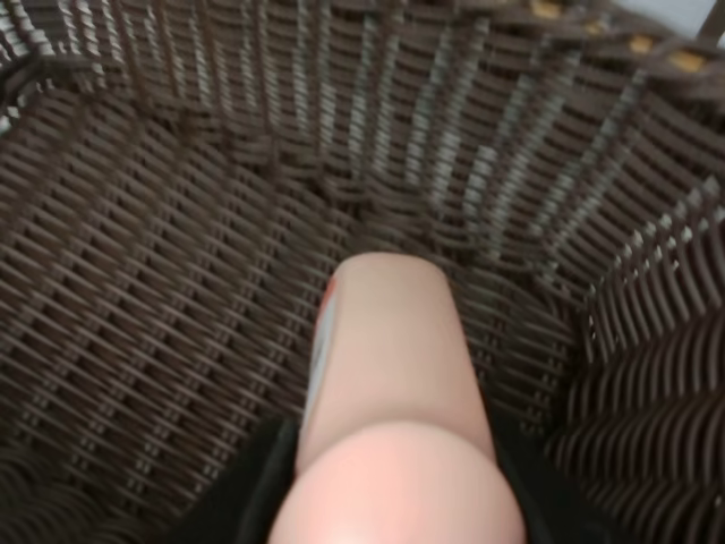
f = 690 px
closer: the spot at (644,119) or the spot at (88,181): The spot at (644,119).
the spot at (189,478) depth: 8.5 inches.
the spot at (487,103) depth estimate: 7.7 inches.
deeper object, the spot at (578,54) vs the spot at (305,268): The spot at (305,268).
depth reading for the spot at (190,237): 9.6 inches.
